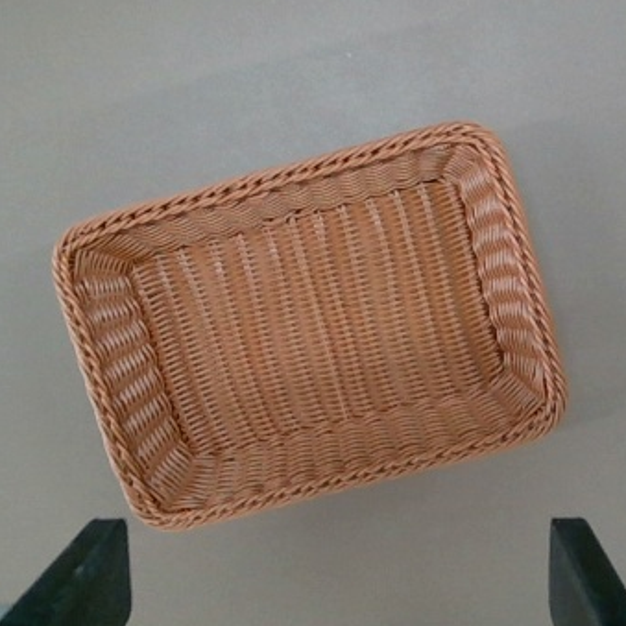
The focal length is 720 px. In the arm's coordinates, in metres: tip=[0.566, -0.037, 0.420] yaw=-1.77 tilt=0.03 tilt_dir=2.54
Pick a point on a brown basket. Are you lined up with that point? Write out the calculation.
Brown basket: at (329, 322)
Spot straight below the gripper: (379, 283)
Gap right in the image ≈ -0.041 m
Gap up in the image ≈ -0.031 m
Image right, in the arm's axes = (cos(yaw), sin(yaw)) = (cos(-1.77), sin(-1.77)) = (-0.198, -0.980)
Image up, in the arm's axes = (-sin(yaw), cos(yaw)) = (0.980, -0.198)
Move = gap right × image right + gap up × image up = -0.041 × (-0.198, -0.980) + (-0.031) × (0.980, -0.198) = (-0.022, 0.046) m
New position = tip + move = (0.566, -0.037) + (-0.022, 0.046) = (0.544, 0.009) m
Distance to move = √((-0.022)² + 0.046²) = 0.051 m
Lined up (within 0.02 m)? 0.051 ≥ 0.02, so no
